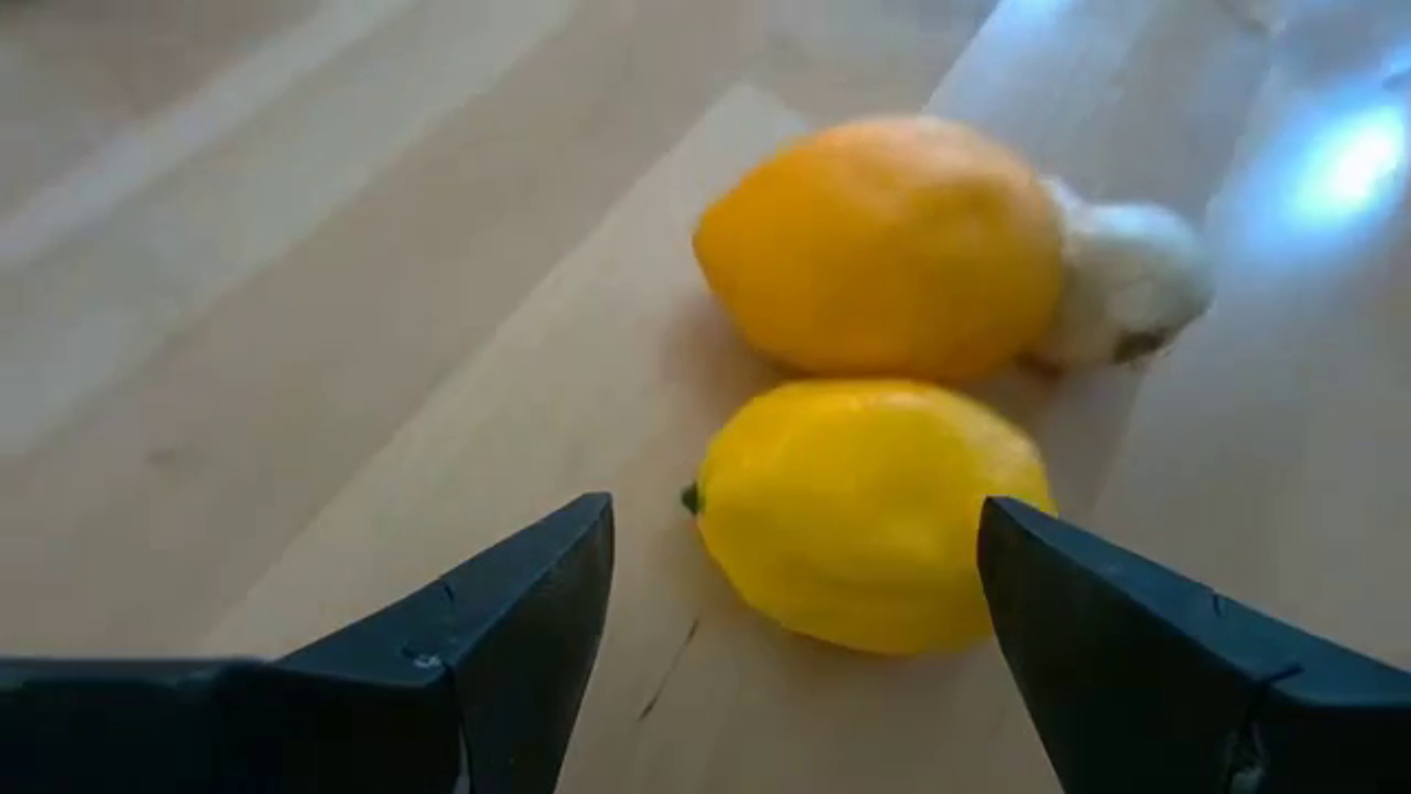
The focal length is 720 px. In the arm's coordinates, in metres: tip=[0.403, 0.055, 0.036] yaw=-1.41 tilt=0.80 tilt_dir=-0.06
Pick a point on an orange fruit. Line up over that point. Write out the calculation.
Orange fruit: pixel (885, 243)
Spot straight below the gripper: (757, 545)
Offset right in the picture ~ 0.020 m
Offset up in the picture ~ 0.052 m
Picture right, in the arm's axes = (cos(yaw), sin(yaw)) = (cos(-1.41), sin(-1.41)) = (0.160, -0.987)
Picture up, in the arm's axes = (-sin(yaw), cos(yaw)) = (0.987, 0.160)
Move = offset right * picture right + offset up * picture up = 0.020 * (0.160, -0.987) + 0.052 * (0.987, 0.160) = (0.055, -0.011) m
Goal = tip + move = (0.403, 0.055) + (0.055, -0.011) = (0.458, 0.044) m
Length of the move = sqrt(0.055**2 + (-0.011)**2) = 0.056 m
Lined up before the move (within 0.02 m)? 0.056 >= 0.02, so no
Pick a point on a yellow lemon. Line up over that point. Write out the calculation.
Yellow lemon: pixel (869, 508)
Spot straight below the gripper: (757, 545)
Offset right in the picture ~ 0.016 m
Offset up in the picture ~ 0.005 m
Picture right, in the arm's axes = (cos(yaw), sin(yaw)) = (cos(-1.41), sin(-1.41)) = (0.160, -0.987)
Picture up, in the arm's axes = (-sin(yaw), cos(yaw)) = (0.987, 0.160)
Move = offset right * picture right + offset up * picture up = 0.016 * (0.160, -0.987) + 0.005 * (0.987, 0.160) = (0.007, -0.015) m
Goal = tip + move = (0.403, 0.055) + (0.007, -0.015) = (0.410, 0.040) m
Length of the move = sqrt(0.007**2 + (-0.015)**2) = 0.017 m
Lined up before the move (within 0.02 m)? 0.017 < 0.02, so yes
